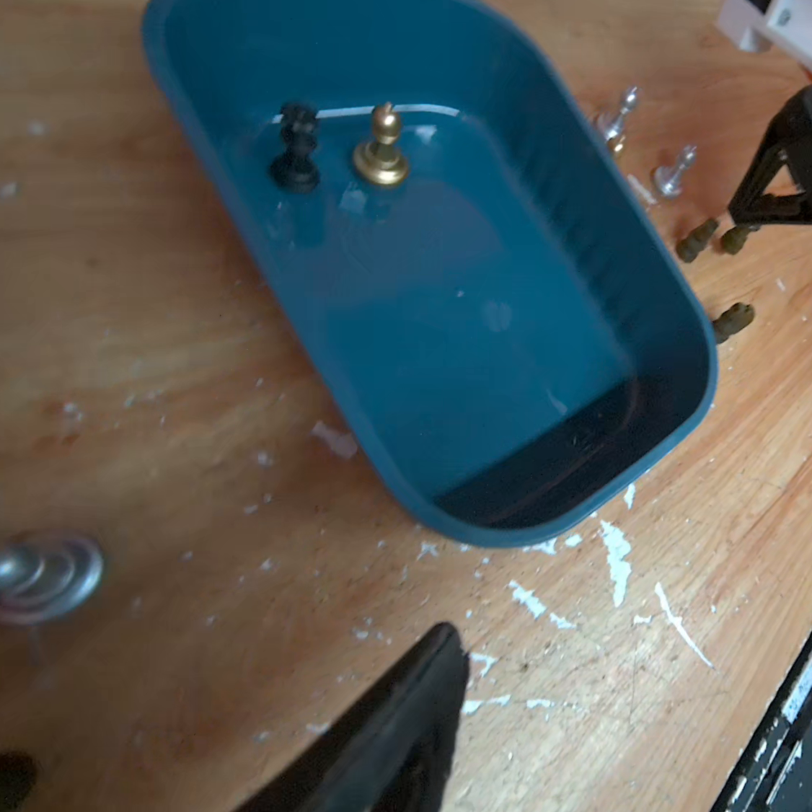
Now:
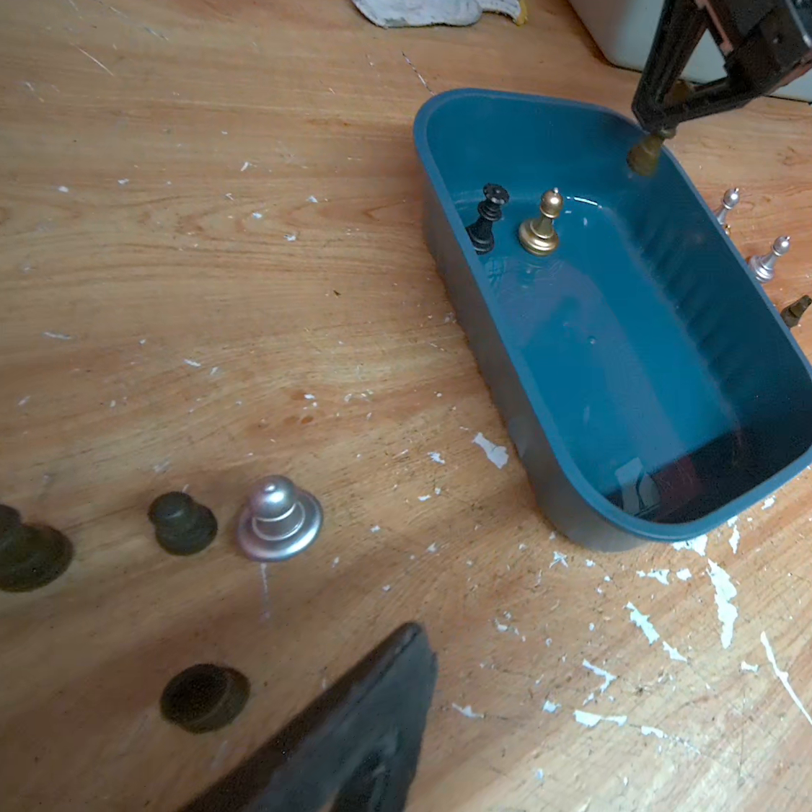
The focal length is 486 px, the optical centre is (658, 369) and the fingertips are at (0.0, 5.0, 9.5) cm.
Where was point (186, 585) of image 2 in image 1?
out of view
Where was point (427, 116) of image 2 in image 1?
[163, 13]
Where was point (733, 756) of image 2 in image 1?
[623, 707]
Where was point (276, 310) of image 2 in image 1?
[0, 297]
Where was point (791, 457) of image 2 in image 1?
[681, 417]
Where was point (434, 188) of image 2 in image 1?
[185, 123]
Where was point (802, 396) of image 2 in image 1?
[694, 348]
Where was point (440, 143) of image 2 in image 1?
[196, 50]
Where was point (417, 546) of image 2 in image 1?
[246, 566]
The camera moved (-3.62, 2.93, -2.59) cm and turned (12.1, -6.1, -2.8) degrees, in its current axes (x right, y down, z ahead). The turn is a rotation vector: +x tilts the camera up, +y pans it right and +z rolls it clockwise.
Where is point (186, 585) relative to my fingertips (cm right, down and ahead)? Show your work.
Match in image 1: out of view, so can't triangulate
Depth ≈ 16.4 cm
Right of the camera ≈ -16.0 cm
Down from the camera ≈ 6.9 cm
Offset = (right, down, depth) − fingertips = (-16.0, 6.9, 16.4) − (0.0, 5.0, 9.5) = (-16.0, 1.9, 6.9) cm
Between the fingers? no
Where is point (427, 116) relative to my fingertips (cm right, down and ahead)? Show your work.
Match in image 1: (163, 13)
Lens distortion: small
With the camera's turn undone = (163, 13) rotated by (-12.1, 6.1, 2.8) degrees = (317, 156)
Disparity in x = 317 − 427 = -110 px
Pixels from centre = 317 − 658 = -341 px
Depth = (focal length × move right − pixels from centre × move ahead) / disparity = (486 × (-3.62) − (-341) × (-2.59)) / (-110) = (-1759.32 − 883.19) / (-110) = -2642.51 / (-110) = 24.0 cm
Right of the camera ≈ -11.4 cm
Down from the camera ≈ -11.7 cm
Offset = (right, down, depth) − fingertips = (-11.4, -11.7, 24.0) − (0.0, 5.0, 9.5) = (-11.4, -16.7, 14.5) cm
Between the fingers? no
